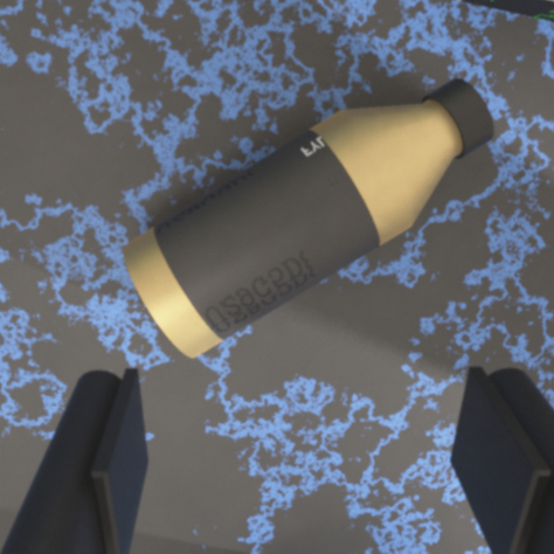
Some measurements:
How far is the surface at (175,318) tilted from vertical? 85°.
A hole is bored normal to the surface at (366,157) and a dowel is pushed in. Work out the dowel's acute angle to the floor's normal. 24°.
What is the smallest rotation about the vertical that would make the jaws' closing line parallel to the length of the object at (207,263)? 31°.
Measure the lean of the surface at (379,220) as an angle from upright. 65°.
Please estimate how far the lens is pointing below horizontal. 73°.
